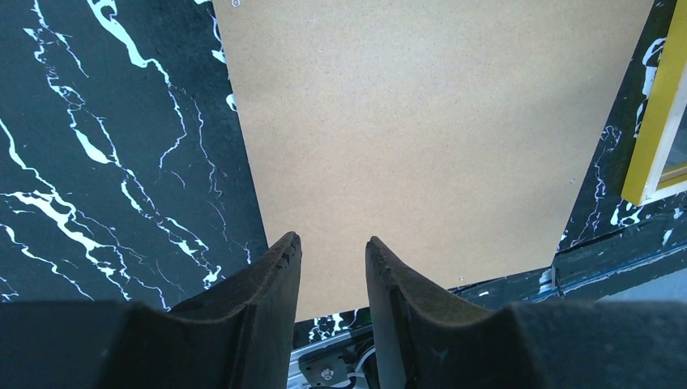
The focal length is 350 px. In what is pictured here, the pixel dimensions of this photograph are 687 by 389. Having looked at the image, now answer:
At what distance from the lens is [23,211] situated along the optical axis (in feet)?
0.79

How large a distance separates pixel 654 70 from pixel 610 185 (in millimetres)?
115

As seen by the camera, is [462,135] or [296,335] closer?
[462,135]

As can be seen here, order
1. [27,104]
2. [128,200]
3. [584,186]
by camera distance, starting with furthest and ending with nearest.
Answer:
[584,186], [128,200], [27,104]

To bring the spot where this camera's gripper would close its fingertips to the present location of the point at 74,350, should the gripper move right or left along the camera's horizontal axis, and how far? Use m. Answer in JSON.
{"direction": "left", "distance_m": 0.021}

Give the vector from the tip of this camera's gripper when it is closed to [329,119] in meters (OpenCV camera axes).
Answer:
(-0.003, -0.073, 0.099)

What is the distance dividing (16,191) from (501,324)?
304 millimetres

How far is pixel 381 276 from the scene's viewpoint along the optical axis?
0.322 feet

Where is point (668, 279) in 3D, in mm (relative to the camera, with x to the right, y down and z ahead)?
(462, 114, 482)

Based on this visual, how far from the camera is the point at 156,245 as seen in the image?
10.96 inches

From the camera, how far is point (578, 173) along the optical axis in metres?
0.33

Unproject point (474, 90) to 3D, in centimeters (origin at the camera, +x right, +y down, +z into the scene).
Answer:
(10.2, -8.0, 25.8)

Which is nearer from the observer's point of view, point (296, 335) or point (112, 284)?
point (112, 284)

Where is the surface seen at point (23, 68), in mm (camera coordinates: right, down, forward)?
(-177, -73, 196)

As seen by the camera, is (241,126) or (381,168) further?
(381,168)

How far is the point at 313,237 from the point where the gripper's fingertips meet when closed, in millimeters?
156

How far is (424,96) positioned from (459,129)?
4.3 centimetres

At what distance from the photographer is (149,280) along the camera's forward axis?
0.30 meters

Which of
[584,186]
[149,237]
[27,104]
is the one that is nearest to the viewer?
[27,104]

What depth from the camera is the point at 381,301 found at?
93 mm

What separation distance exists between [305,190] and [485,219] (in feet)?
0.59

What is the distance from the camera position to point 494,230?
346 mm

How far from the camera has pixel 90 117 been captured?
21.7 cm

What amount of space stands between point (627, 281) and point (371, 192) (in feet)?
1.35

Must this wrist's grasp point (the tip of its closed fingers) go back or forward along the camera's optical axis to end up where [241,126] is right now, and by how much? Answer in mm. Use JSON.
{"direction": "forward", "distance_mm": 89}

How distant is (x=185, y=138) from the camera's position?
0.24 metres

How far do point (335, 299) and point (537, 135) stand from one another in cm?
23.8
